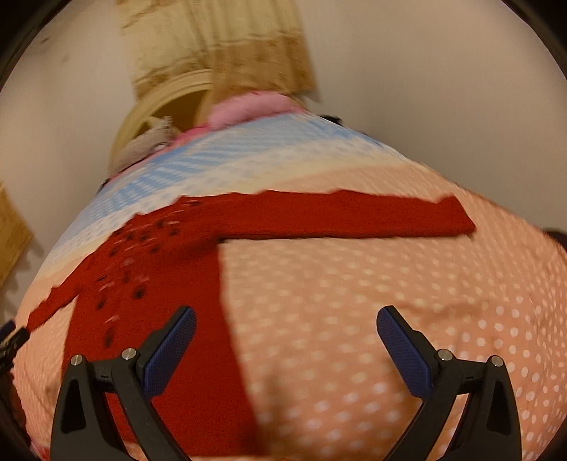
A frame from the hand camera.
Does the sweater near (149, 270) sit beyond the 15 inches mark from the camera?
no
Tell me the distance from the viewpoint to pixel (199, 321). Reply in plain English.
Relative to the camera, pixel (199, 321) sits at a depth of 20.7 centimetres.
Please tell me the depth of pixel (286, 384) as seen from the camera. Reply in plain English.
Looking through the camera, pixel (286, 384) is about 15.5 centimetres away.
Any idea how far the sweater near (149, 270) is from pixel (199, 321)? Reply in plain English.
The straight-line distance between the sweater near (149, 270) and pixel (199, 321) is 15.2 centimetres.
